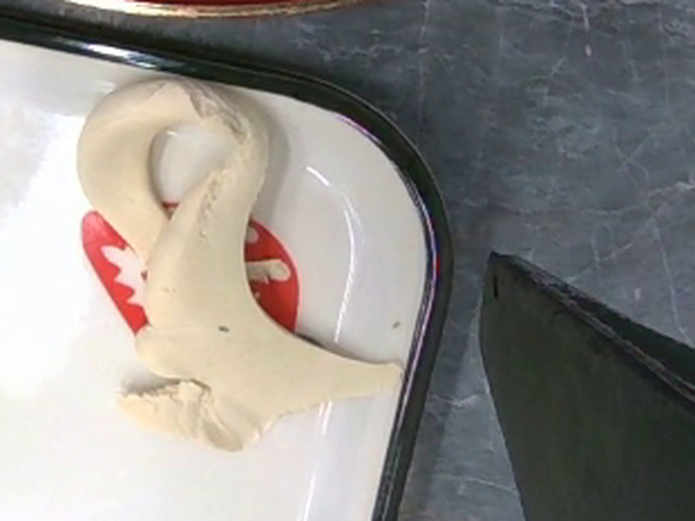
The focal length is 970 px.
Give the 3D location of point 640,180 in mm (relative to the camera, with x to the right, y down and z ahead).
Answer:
(66, -19, 233)

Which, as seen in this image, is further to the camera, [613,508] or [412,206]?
[412,206]

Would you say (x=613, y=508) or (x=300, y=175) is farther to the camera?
(x=300, y=175)

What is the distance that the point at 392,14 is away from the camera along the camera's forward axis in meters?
0.229

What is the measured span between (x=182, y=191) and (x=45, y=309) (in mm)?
52

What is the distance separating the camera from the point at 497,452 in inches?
9.92

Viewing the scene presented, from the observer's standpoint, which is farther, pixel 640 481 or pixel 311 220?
pixel 311 220

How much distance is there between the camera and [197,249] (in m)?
0.231

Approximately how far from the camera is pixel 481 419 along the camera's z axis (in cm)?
25.0

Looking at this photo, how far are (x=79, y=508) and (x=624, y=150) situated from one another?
16.9cm

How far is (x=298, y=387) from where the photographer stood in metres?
0.245

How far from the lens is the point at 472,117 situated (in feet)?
0.765

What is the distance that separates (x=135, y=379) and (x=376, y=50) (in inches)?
4.16

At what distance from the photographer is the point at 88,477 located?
26.3cm

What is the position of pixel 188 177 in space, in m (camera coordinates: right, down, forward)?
(-0.040, -0.020, 0.236)

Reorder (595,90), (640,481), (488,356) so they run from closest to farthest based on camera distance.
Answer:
(640,481)
(488,356)
(595,90)

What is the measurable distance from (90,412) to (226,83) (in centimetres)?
9.9

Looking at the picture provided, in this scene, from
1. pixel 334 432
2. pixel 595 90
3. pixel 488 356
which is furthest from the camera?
pixel 334 432

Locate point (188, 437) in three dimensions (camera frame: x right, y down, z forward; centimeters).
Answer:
(-4.2, 4.5, 25.2)

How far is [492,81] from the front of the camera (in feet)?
0.757

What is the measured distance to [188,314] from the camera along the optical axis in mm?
236

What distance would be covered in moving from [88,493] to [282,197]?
0.330 feet

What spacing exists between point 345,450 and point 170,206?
2.95 inches
